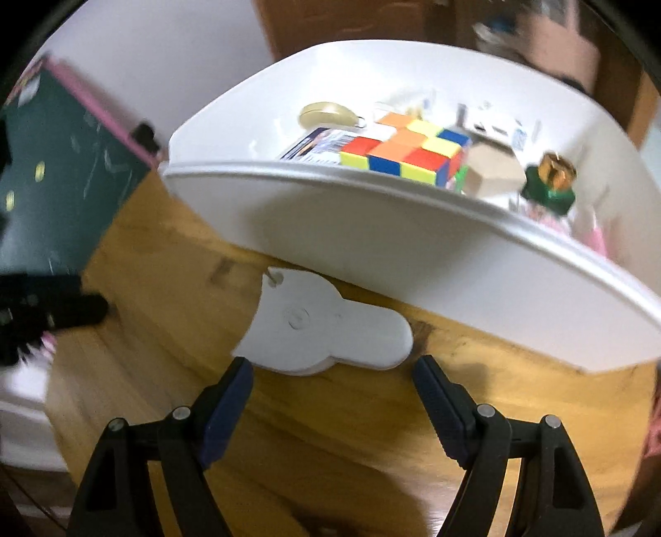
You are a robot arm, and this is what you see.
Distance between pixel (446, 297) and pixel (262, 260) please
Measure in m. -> 0.109 meters
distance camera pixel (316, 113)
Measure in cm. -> 16.1 centimeters
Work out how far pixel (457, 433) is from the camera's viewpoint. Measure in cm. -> 6.5 centimeters
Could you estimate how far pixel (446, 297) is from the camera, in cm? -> 10.0 centimeters
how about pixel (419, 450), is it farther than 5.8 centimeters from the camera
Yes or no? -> yes
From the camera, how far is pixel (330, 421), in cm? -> 10.8 centimeters
